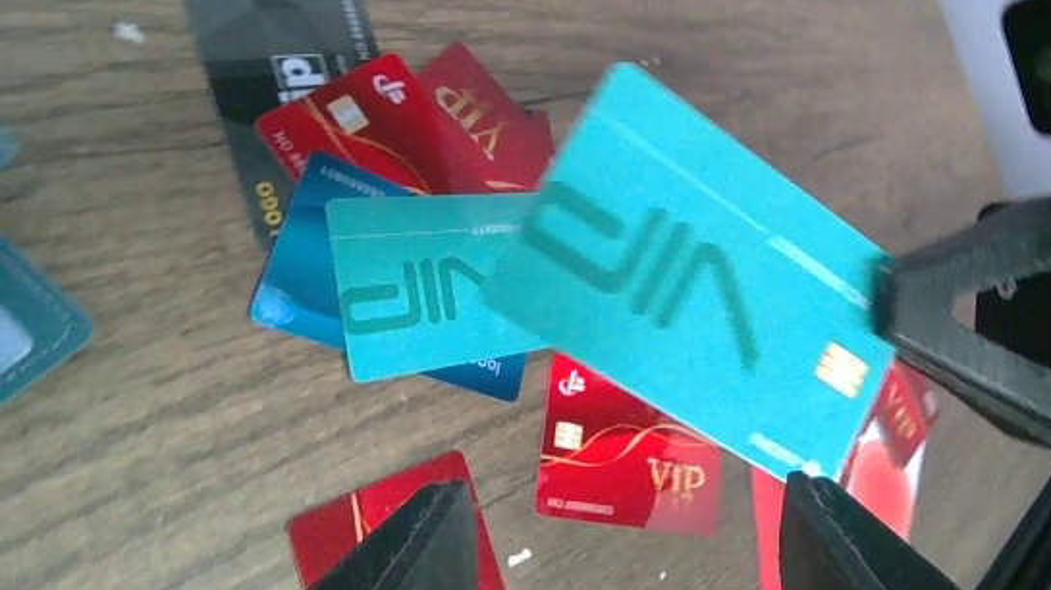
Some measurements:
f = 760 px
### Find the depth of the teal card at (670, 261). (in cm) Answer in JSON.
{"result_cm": 15}

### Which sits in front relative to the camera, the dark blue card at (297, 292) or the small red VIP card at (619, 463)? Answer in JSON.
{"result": "dark blue card"}

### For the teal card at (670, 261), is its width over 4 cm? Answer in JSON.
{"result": true}

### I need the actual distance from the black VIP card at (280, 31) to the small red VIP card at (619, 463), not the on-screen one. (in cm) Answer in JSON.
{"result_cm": 18}

